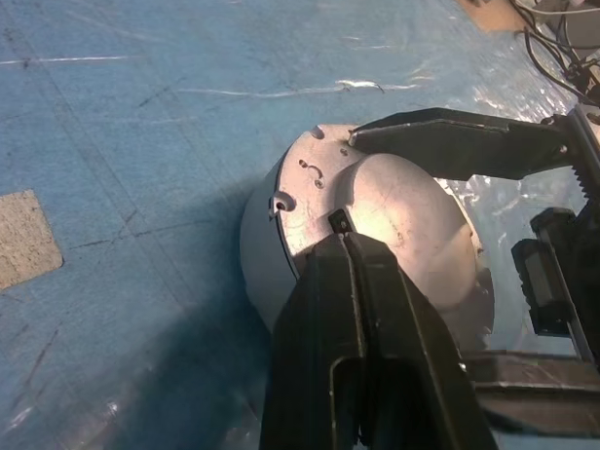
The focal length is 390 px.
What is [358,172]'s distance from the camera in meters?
0.12

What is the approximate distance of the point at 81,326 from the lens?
0.10 metres

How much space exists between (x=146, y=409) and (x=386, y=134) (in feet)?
0.36

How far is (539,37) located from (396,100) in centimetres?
60.0

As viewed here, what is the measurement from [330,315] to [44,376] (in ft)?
0.23

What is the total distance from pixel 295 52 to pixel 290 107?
0.158 ft

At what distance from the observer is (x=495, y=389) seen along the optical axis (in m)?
0.08

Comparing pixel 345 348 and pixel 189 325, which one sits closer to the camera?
pixel 345 348

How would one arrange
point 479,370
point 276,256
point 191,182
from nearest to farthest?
1. point 479,370
2. point 276,256
3. point 191,182

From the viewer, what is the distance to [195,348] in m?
0.11

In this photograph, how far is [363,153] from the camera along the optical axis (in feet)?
0.45

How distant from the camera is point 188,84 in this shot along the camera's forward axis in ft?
0.52

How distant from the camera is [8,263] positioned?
0.311ft

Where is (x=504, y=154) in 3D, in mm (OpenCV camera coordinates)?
(73, -25, 136)

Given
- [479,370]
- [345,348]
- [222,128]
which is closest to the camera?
[345,348]

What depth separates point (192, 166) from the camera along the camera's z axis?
0.14 metres

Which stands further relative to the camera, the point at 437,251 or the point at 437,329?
the point at 437,251

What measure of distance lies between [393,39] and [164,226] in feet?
0.91

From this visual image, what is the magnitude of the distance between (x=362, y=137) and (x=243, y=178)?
49mm

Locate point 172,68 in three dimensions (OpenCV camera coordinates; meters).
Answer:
(-0.052, -0.064, 0.158)

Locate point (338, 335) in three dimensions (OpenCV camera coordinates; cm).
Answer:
(0.6, 1.8, 6.2)

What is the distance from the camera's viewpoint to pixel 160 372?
4.03 inches
